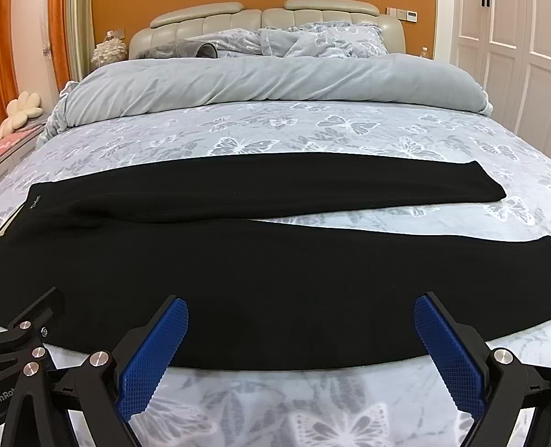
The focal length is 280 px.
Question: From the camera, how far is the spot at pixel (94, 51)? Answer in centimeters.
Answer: Estimated at 155.7 centimeters.

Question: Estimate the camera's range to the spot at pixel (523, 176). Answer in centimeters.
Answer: Looks like 40.8 centimeters.

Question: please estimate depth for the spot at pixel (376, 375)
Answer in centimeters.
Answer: Close to 18.2 centimeters.

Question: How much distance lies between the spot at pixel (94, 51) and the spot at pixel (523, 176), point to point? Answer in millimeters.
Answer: approx 2556 millimeters

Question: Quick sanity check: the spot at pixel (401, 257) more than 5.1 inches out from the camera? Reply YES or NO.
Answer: YES

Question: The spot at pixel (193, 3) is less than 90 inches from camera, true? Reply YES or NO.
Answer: YES

